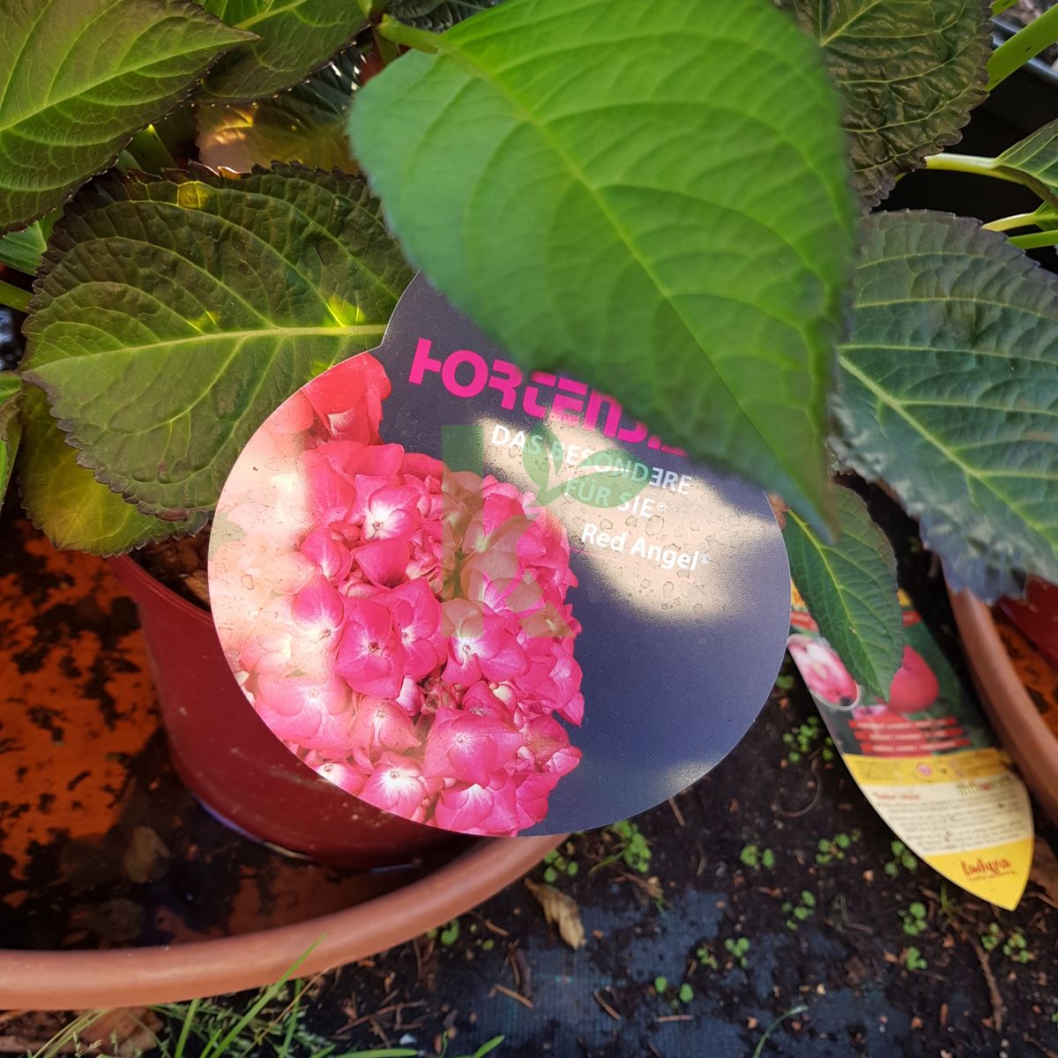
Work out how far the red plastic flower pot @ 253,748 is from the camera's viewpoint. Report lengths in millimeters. Maybe 358 mm.
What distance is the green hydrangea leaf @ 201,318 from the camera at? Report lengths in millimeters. That's 286 mm.
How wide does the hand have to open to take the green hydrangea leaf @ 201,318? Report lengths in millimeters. Around 77 mm, I'd say.
